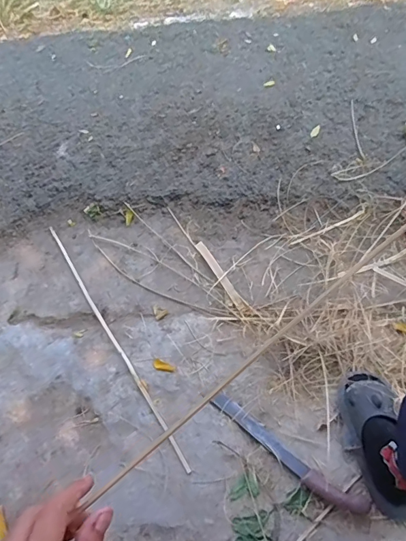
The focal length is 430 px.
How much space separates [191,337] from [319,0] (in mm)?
1958

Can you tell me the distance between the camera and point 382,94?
1505 millimetres

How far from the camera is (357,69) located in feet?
5.292

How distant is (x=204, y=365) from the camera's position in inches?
42.23

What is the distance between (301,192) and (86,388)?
2.753ft

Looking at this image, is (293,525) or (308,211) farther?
(308,211)

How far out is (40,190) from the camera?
145.4 cm

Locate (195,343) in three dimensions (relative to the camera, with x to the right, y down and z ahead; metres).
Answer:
(-0.018, 0.189, 1.107)

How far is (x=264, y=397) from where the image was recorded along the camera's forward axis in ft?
3.285

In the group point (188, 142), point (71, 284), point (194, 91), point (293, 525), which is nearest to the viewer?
point (293, 525)

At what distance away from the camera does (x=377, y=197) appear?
1286 millimetres

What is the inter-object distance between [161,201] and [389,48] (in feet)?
3.771

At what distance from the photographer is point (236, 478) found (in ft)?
2.940

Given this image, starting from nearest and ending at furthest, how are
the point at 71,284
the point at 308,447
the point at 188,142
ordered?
the point at 308,447 < the point at 71,284 < the point at 188,142

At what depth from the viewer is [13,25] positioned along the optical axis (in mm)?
2344

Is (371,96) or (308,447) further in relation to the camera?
(371,96)

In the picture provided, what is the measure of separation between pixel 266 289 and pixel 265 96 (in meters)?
0.808

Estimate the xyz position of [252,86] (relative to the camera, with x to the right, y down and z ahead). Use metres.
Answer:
(0.190, -0.706, 1.641)

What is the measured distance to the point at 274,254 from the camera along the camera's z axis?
1.233 metres

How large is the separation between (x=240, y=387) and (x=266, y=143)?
2.719 ft

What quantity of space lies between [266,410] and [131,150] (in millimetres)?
974

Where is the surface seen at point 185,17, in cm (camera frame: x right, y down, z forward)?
(-8.9, -131.7, 225.3)

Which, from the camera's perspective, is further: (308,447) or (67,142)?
(67,142)
